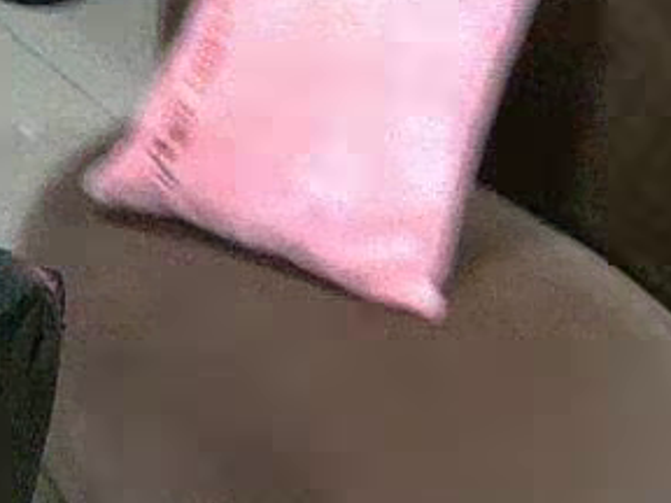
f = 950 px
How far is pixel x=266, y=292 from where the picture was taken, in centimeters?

66.5 centimeters

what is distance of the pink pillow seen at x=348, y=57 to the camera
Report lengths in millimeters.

649 millimeters

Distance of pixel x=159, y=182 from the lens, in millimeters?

672 millimeters

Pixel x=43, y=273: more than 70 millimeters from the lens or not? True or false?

true

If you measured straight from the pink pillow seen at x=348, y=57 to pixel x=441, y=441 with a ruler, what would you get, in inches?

10.5 inches

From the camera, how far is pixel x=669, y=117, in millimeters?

768 millimeters

